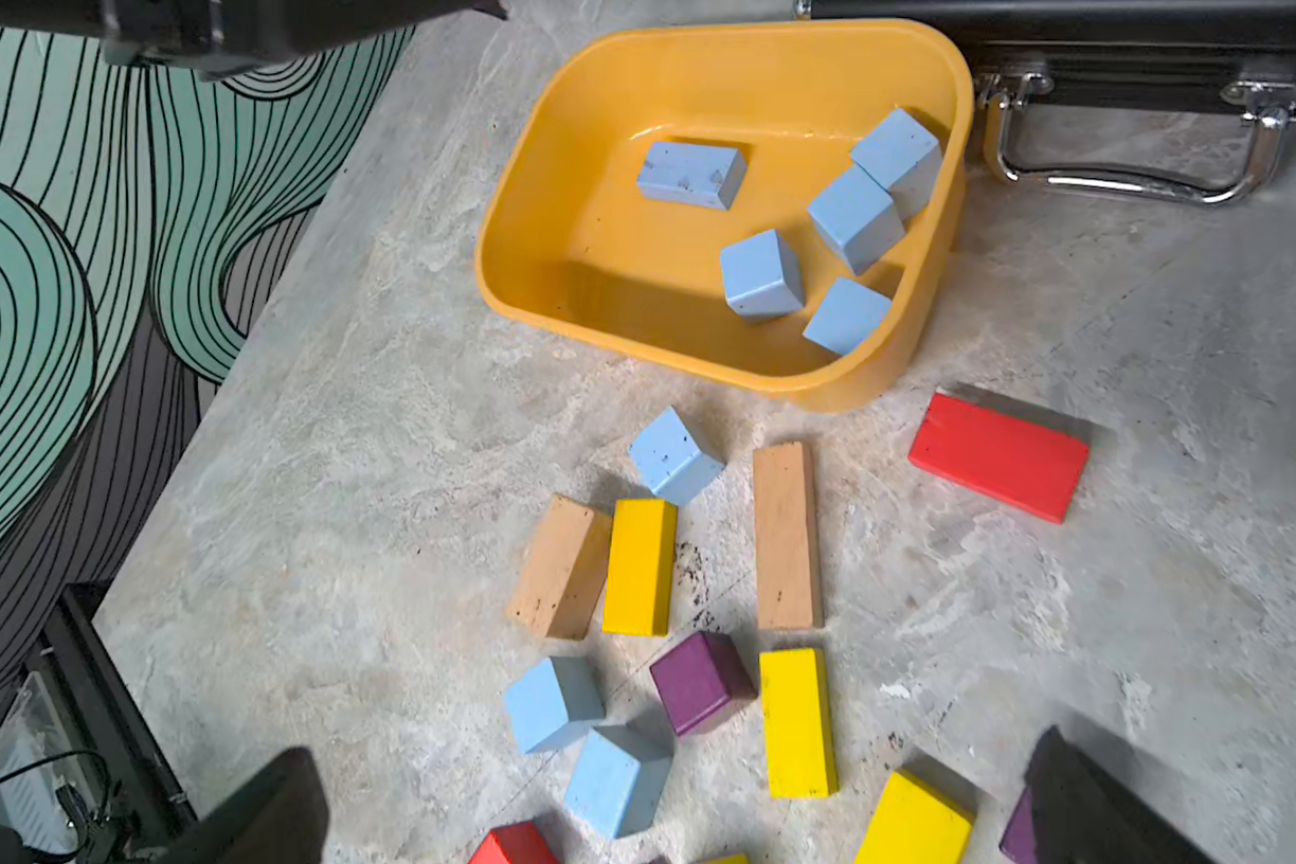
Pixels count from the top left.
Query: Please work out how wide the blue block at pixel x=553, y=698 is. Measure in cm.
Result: approx. 4.1 centimetres
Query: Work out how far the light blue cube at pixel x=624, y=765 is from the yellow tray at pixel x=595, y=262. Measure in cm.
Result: approx. 25.9 centimetres
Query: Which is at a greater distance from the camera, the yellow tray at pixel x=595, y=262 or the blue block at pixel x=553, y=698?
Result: the yellow tray
